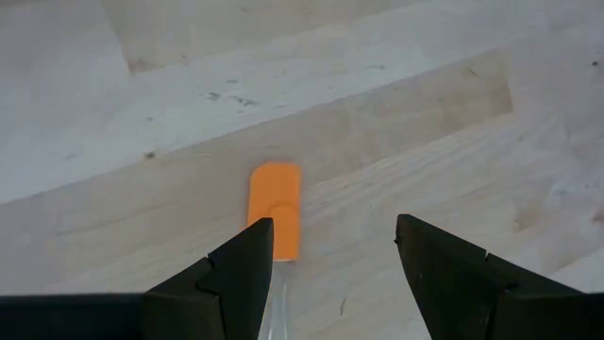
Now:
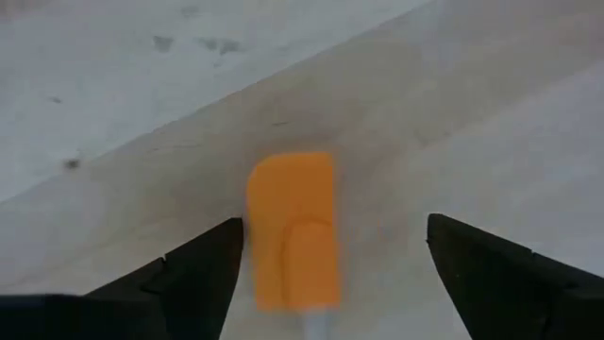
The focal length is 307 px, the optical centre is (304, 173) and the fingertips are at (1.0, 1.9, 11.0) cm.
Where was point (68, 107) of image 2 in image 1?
[152, 123]
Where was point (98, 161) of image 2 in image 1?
[165, 156]
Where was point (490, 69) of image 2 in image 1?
[390, 132]
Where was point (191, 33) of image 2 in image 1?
[230, 93]
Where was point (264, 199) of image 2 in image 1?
[260, 188]
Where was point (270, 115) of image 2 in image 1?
[266, 142]
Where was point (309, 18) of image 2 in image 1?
[296, 92]
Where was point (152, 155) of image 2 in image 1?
[196, 156]
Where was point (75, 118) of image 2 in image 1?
[157, 129]
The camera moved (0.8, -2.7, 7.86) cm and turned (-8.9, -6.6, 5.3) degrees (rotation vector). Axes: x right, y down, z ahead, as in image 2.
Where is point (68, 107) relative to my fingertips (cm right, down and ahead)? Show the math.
Same point in image 1: (152, 123)
Lens distortion: small
Corrected for the turn = (152, 123) rotated by (8.9, 6.6, -5.3) degrees = (184, 89)
Disparity in x = 184 - 68 = 116 px
Pixels from centre = 184 - 304 = -120 px
Depth = (focal length × move right - pixels from centre × move ahead) / disparity = (307 × 0.8 - (-120) × 7.86) / 116 = (245.6 - (-943.2)) / 116 = 1188.8 / 116 = 10.2 cm
Right of the camera = (x - centre x) × depth / focal length = (68 - 304) × 10.2 / 307 = -7.8 cm
Down from the camera = (y - centre y) × depth / focal length = (107 - 173) × 10.2 / 307 = -2.2 cm
From the fingertips = (right, down, depth) - fingertips = (-7.8, -2.2, 10.2) - (1.0, 1.9, 11.0) = (-8.8, -4.1, -0.8) cm
Between the fingers? no
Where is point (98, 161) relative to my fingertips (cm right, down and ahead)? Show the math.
Same point in image 1: (165, 156)
Lens distortion: small
Corrected for the turn = (165, 156) rotated by (8.9, 6.6, -5.3) degrees = (201, 120)
Disparity in x = 201 - 98 = 103 px
Pixels from centre = 201 - 304 = -103 px
Depth = (focal length × move right - pixels from centre × move ahead) / disparity = (307 × 0.8 - (-103) × 7.86) / 103 = (245.6 - (-809.58)) / 103 = 1055.18 / 103 = 10.2 cm
Right of the camera = (x - centre x) × depth / focal length = (98 - 304) × 10.2 / 307 = -6.8 cm
Down from the camera = (y - centre y) × depth / focal length = (161 - 173) × 10.2 / 307 = -0.4 cm
From the fingertips = (right, down, depth) - fingertips = (-6.8, -0.4, 10.2) - (1.0, 1.9, 11.0) = (-7.8, -2.3, -0.8) cm
Between the fingers? no
